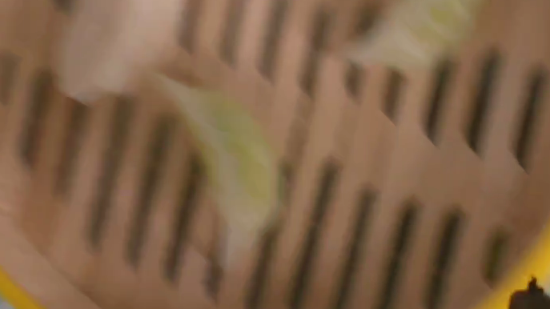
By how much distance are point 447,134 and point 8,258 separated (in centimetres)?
14.2

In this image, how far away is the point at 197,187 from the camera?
24.7 centimetres

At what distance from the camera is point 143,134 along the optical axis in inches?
9.84

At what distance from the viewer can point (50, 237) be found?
25.3 cm

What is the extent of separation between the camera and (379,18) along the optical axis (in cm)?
23.7

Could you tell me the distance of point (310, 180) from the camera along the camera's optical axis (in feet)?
0.789

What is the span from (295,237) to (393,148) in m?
0.044

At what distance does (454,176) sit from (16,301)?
13.8 cm

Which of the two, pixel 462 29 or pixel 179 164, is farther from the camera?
pixel 179 164

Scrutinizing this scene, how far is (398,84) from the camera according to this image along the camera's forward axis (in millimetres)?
236

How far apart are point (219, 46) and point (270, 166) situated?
1.73 inches

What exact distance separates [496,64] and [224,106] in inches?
3.48

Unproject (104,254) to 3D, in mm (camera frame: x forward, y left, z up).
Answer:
(252, 58, -34)

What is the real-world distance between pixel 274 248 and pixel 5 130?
10.1 centimetres

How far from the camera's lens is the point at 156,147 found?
0.249 m

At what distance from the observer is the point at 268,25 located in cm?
24.5

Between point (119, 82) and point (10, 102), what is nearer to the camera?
point (119, 82)

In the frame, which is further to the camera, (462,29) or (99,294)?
(99,294)

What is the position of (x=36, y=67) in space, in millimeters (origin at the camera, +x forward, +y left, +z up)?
(258, 82, 30)

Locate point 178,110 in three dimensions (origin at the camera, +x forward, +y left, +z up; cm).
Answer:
(24.3, 3.2, 1.5)

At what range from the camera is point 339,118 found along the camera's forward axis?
23.9 cm
